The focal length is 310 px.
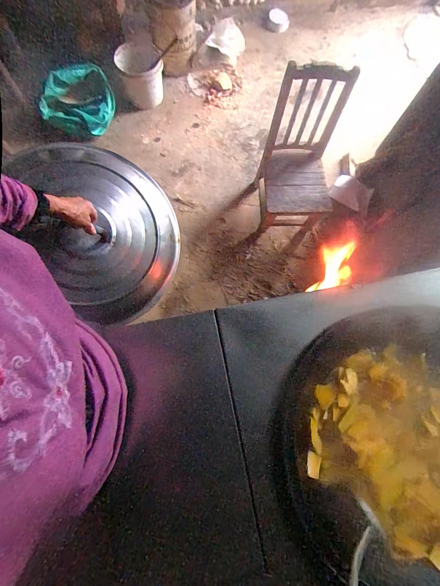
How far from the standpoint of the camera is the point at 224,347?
0.595 m

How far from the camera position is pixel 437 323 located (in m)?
0.614

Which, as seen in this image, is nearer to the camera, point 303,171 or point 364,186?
point 303,171

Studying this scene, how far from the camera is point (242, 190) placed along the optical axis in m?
1.648

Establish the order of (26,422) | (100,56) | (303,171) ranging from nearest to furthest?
(26,422) < (303,171) < (100,56)

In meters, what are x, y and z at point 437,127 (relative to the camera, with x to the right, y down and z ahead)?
(0.946, -0.722, 1.338)

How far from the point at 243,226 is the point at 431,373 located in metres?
1.158

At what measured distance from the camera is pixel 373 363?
61.5 centimetres

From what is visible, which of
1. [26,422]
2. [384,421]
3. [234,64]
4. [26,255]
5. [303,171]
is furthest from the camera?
[234,64]

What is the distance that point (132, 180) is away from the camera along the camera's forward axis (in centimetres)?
78.9

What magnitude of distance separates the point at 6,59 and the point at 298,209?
1537 millimetres

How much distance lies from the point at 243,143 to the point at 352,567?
5.786ft

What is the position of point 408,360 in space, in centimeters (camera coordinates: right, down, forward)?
(38.3, 13.8, 62.5)

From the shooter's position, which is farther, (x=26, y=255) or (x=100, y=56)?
(x=100, y=56)

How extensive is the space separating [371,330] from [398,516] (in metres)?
0.332

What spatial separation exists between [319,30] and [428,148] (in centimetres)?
108.5

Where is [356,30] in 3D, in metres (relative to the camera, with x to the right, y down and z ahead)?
(0.874, -1.685, 1.970)

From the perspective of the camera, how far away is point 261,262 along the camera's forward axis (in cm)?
158.3

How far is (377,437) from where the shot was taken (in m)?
0.574

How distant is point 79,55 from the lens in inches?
63.39

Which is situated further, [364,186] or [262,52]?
[262,52]

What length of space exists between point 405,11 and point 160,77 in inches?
64.84

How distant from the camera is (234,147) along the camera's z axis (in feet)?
5.616
